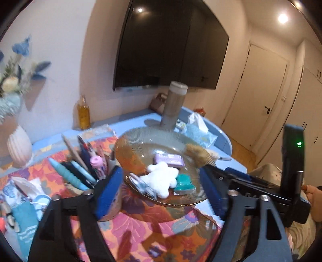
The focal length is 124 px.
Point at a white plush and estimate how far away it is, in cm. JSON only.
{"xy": [161, 179], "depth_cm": 26.3}
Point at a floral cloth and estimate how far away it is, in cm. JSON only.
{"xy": [151, 225], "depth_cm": 20.6}
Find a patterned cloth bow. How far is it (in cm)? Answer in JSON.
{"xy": [140, 183], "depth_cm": 21.0}
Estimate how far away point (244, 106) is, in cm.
205.5
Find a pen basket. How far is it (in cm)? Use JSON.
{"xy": [88, 165], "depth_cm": 15.9}
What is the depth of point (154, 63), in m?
0.405
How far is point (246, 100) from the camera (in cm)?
200.5
